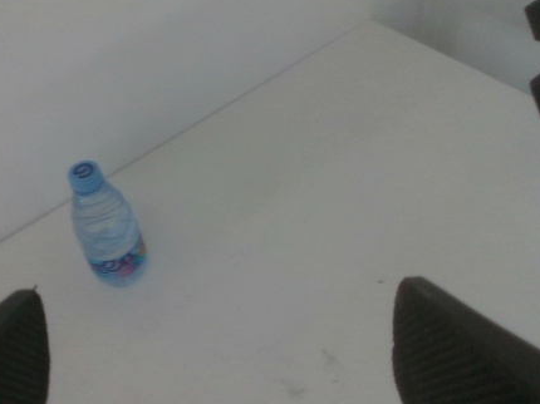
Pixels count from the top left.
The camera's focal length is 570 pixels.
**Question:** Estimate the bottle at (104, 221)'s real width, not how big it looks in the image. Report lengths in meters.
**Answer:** Approx. 0.060 meters

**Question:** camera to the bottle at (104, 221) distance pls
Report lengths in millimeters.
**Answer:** Approx. 561 millimeters

